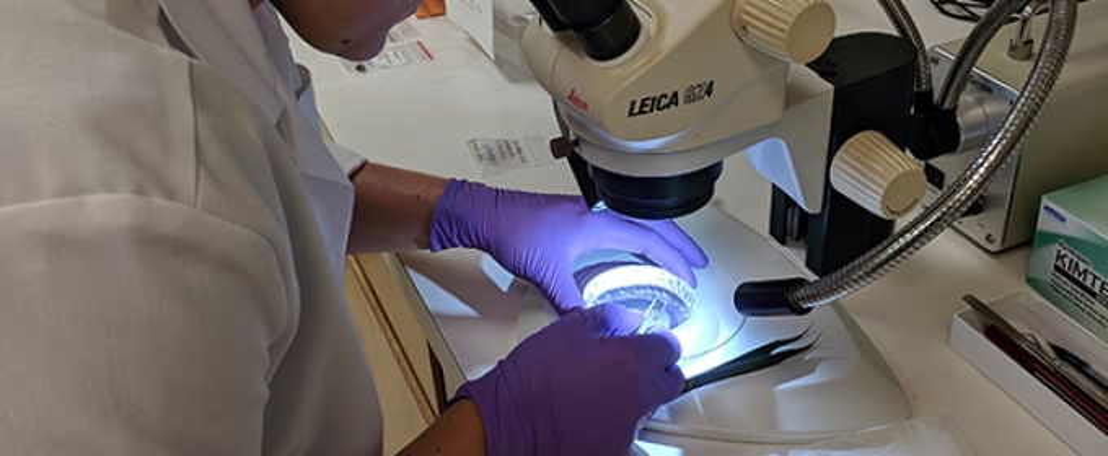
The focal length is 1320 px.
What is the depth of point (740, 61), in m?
0.691
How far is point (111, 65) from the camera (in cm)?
59.8
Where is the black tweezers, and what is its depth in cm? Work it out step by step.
Pixel: (750, 362)
Edge pixels: (681, 390), (817, 337)
Span in pixels = √((817 - 681)² + (390 - 337)²) = 146 px
Physical span ≈ 8.9 cm
Depth = focal length × physical span / span in pixels = 1320 × 8.9 / 146 = 80.5 cm
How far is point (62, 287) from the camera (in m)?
0.567
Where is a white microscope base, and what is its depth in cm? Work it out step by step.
Pixel: (787, 385)
Edge pixels: (530, 293), (905, 417)
Span in pixels = √((905 - 530)² + (417 - 293)²) = 395 px
Physical span ≈ 23.8 cm
Depth = focal length × physical span / span in pixels = 1320 × 23.8 / 395 = 79.5 cm
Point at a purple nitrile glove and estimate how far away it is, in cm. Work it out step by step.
Pixel: (551, 235)
Edge pixels: (434, 219), (704, 258)
Span in pixels = √((704 - 434)² + (258 - 219)²) = 273 px
Physical span ≈ 19.0 cm
Depth = focal length × physical span / span in pixels = 1320 × 19.0 / 273 = 91.9 cm
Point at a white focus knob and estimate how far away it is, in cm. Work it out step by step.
Pixel: (877, 175)
Edge pixels: (839, 150), (918, 202)
Span in pixels = √((918 - 839)² + (202 - 150)²) = 95 px
Physical span ≈ 5.2 cm
Depth = focal length × physical span / span in pixels = 1320 × 5.2 / 95 = 72.3 cm
